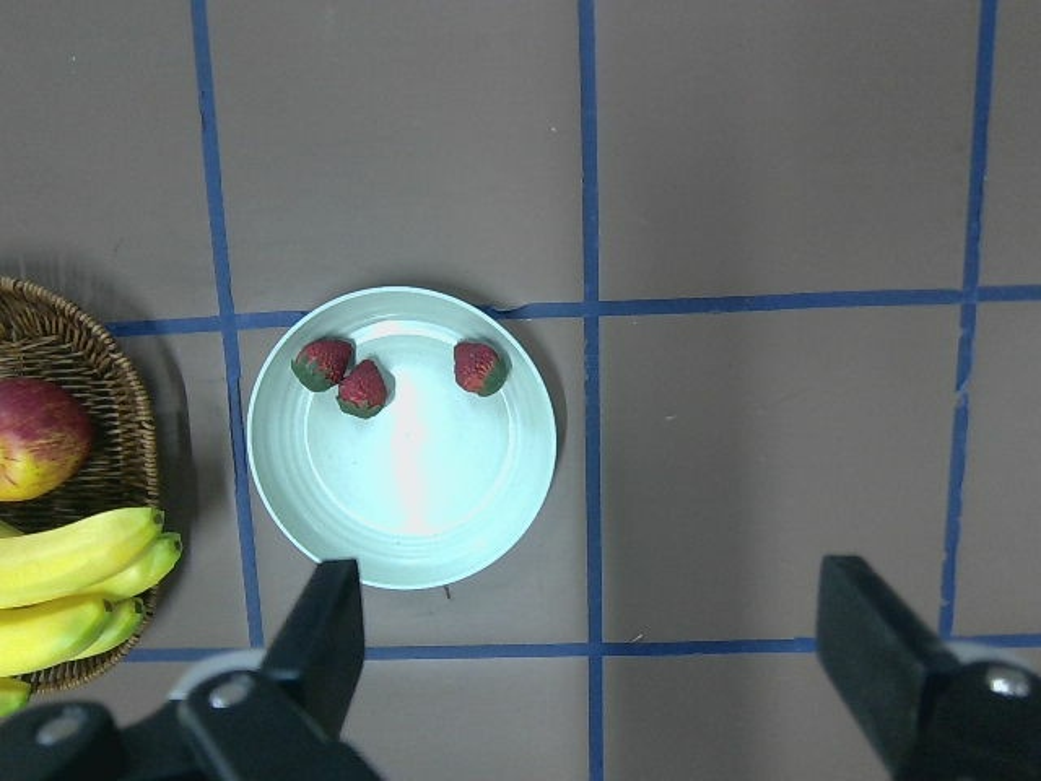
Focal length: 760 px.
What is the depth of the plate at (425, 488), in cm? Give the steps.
Physical size ≈ 19.8 cm
Edges: (260, 372), (543, 500)
Size in the image = √((543 − 260)² + (500 − 372)²) = 311 px
Distance = focal length × physical size ÷ size in the image = 760 × 19.8 ÷ 311 = 48.4 cm
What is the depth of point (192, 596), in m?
0.54
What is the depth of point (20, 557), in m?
0.43
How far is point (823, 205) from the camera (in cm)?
47.7
